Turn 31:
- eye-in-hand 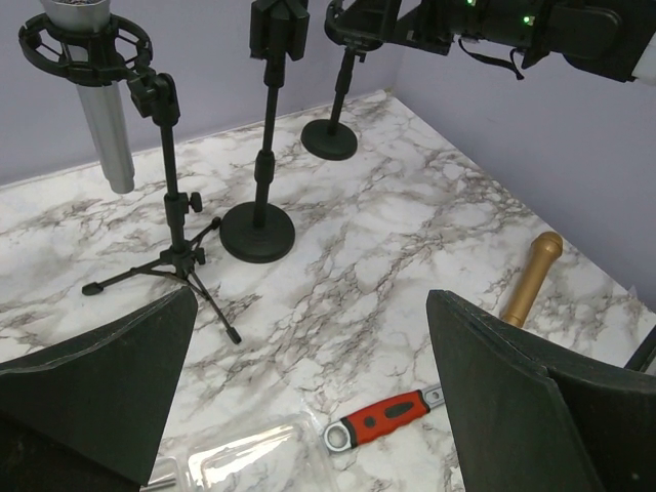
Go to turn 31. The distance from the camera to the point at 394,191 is 28.6 inches.
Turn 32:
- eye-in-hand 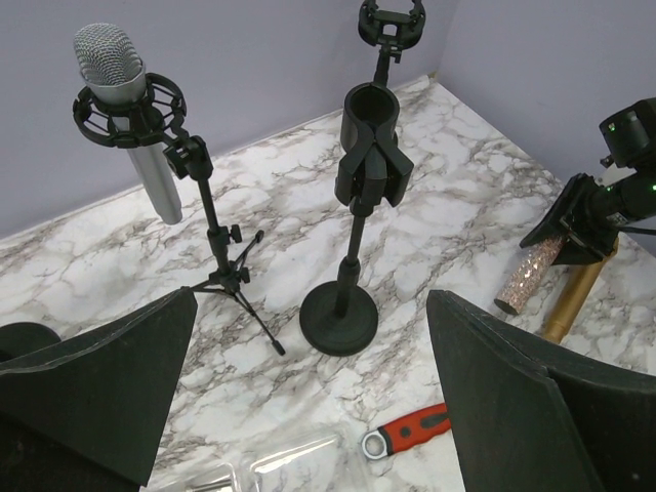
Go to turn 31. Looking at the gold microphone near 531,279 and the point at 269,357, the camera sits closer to the point at 269,357.
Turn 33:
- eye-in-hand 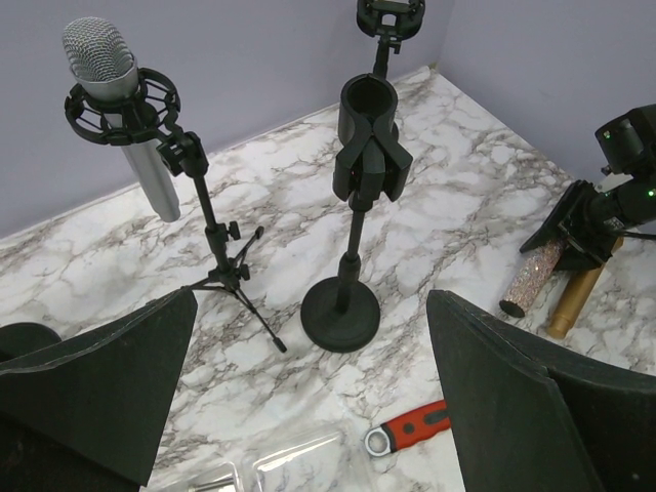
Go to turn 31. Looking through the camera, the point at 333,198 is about 26.8 inches away.
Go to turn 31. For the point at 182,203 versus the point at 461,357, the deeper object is the point at 182,203.
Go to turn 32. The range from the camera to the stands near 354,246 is 16.1 inches.
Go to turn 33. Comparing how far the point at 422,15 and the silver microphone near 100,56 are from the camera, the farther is the point at 422,15.
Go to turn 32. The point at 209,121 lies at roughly 26.4 inches from the camera.
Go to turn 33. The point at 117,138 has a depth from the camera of 13.2 inches.
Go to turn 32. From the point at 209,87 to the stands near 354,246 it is 15.4 inches.
